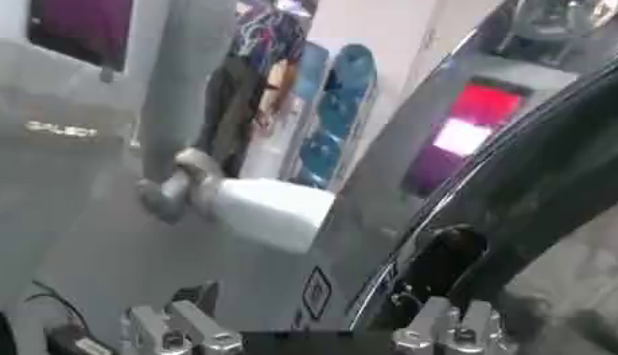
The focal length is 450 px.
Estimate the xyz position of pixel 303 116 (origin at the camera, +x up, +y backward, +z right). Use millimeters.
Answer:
(318, -2340, -31)

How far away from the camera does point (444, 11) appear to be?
2248 millimetres

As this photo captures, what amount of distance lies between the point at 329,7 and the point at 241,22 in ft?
1.82

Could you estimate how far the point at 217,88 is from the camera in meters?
2.07

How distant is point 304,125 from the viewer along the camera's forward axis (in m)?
2.36

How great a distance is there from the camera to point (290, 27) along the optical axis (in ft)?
7.27

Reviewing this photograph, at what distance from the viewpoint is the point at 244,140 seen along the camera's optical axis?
2309 millimetres

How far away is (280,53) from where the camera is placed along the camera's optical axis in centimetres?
222.6

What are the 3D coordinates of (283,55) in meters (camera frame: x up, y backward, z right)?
(0.611, -2.254, -0.132)

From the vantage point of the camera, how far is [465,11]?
2224 mm

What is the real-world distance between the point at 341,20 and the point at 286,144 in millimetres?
719

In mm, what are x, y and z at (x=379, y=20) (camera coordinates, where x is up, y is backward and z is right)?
(800, -2314, 355)

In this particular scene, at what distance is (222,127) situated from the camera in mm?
2112

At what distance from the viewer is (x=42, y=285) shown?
3.615 ft
